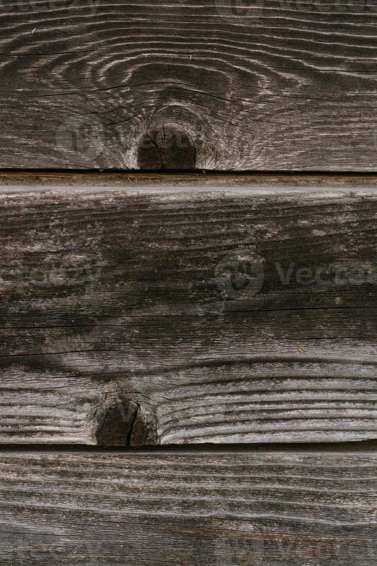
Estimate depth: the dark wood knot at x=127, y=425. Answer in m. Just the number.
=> 0.318
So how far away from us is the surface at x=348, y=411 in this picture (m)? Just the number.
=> 0.327
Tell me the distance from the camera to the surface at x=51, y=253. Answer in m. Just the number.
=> 0.308
